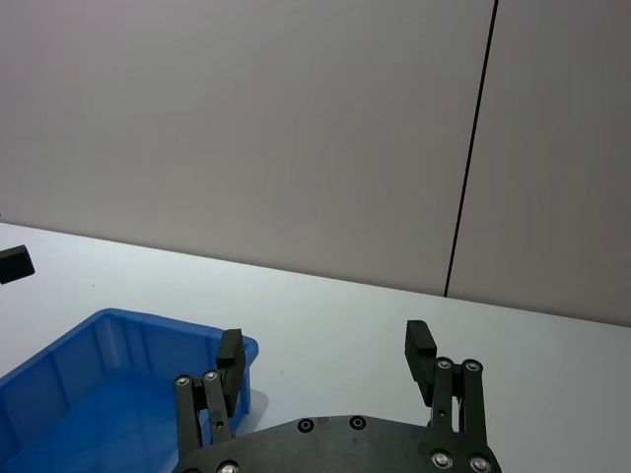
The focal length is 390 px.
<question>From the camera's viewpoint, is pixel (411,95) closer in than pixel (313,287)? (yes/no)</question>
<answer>yes</answer>
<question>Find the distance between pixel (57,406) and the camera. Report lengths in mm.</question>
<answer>roughly 354 mm</answer>
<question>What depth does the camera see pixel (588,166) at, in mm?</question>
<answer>roughly 458 mm</answer>
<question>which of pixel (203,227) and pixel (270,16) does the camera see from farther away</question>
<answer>pixel (203,227)</answer>
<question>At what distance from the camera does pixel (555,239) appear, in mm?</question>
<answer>roughly 504 mm</answer>
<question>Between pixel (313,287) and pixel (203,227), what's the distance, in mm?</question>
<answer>roughly 217 mm</answer>
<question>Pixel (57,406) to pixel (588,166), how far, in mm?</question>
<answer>roughly 621 mm</answer>
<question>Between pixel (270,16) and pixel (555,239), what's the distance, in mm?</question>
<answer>roughly 473 mm</answer>
